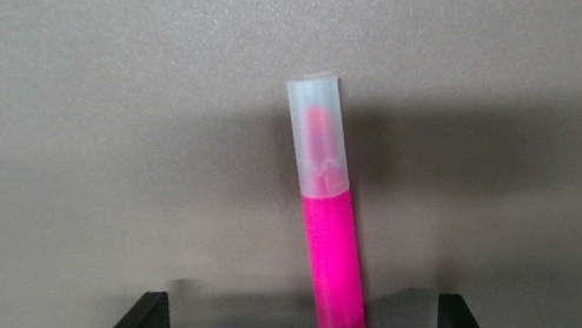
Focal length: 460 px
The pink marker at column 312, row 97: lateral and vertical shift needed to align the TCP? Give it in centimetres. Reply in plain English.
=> Translate 0.4 cm right and 7.5 cm up.
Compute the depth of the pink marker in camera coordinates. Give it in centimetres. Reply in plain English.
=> Looks like 13.8 cm.
